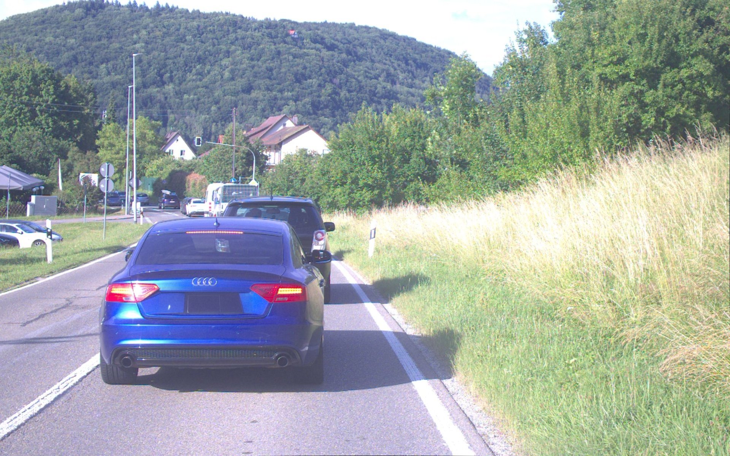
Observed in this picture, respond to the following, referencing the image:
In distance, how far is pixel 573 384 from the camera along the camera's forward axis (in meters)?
9.47

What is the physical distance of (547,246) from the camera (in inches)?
695

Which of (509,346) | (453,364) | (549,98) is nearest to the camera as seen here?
(509,346)

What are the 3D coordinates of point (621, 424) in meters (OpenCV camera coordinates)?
(1.55, 1.20, 7.81)

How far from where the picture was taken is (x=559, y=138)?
33.5 metres

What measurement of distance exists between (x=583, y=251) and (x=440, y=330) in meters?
3.23

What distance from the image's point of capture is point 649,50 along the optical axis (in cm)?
3962

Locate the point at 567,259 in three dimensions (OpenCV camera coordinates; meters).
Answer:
(2.62, 0.46, 16.70)

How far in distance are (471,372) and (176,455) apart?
13.1 feet

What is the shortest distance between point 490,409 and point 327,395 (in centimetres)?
136

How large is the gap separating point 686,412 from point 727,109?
1452 inches

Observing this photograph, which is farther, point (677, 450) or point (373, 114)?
point (373, 114)

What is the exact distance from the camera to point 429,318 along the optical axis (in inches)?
638

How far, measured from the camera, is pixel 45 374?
11464 mm

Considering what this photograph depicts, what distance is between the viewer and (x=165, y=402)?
9.98 meters

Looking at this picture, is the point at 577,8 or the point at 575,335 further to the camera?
the point at 577,8

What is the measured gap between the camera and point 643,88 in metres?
39.6

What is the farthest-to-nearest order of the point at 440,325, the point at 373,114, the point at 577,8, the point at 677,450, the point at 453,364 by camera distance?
1. the point at 373,114
2. the point at 577,8
3. the point at 440,325
4. the point at 453,364
5. the point at 677,450

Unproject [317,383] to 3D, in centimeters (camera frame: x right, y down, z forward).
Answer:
(-37, 129, 1052)

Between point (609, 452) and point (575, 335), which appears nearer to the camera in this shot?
point (609, 452)

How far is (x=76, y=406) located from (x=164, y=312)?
0.98 metres

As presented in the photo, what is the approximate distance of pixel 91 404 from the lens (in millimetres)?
9827

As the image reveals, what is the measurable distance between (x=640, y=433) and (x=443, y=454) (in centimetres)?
120
